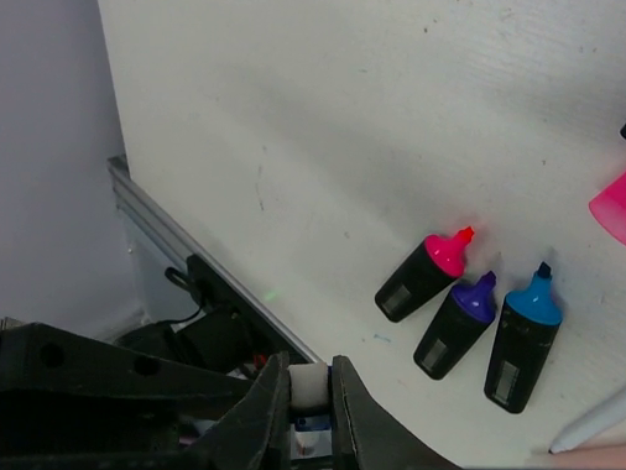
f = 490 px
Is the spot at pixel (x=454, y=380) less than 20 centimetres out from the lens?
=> No
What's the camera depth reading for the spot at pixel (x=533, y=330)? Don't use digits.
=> Twenty-three centimetres
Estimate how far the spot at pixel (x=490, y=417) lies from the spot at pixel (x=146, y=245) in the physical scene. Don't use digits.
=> Forty-eight centimetres
